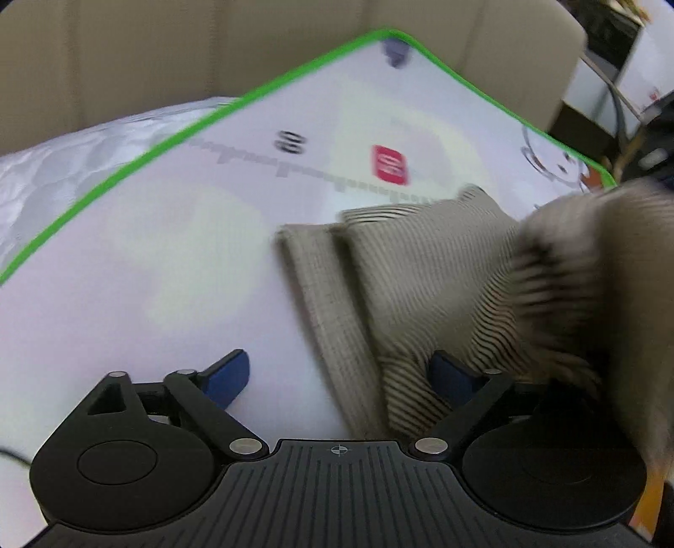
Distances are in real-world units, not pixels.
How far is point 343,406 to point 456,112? ~39.3 cm
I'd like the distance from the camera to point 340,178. ~24.7 cm
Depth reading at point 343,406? ~14.5 cm
